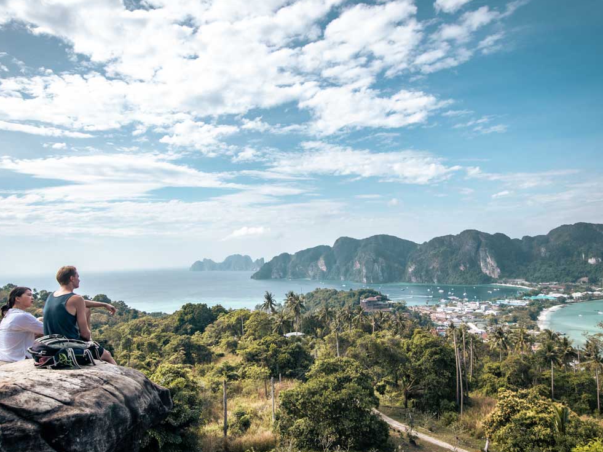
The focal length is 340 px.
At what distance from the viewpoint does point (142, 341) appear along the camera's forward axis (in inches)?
1255

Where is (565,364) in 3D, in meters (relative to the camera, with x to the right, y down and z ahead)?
(25.93, 13.79, 33.70)

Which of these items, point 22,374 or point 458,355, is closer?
point 22,374

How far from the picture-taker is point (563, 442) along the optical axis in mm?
12931

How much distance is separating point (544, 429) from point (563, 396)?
1728cm

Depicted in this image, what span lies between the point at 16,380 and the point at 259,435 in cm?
1209

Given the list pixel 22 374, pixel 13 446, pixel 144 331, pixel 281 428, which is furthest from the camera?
pixel 144 331

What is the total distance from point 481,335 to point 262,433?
61.1 meters

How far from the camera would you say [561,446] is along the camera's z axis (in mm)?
12794

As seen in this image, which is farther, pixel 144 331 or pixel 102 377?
pixel 144 331

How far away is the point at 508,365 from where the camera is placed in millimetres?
28335

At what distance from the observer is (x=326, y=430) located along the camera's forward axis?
13.6 m

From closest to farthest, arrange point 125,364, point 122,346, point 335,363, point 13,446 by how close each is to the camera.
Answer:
1. point 13,446
2. point 335,363
3. point 125,364
4. point 122,346

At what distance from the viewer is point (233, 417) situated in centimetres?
1461

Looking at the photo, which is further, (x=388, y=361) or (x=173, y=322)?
(x=173, y=322)

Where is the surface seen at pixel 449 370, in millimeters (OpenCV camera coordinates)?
(10401, 10287, 24036)

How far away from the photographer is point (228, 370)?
918 inches

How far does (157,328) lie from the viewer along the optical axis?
41057mm

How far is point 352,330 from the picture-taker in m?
37.5

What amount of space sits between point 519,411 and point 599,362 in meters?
18.8

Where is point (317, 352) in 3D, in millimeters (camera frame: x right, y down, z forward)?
(1580, 12964, 34153)

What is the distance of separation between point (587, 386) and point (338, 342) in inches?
773

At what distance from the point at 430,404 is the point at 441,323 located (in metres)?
62.2
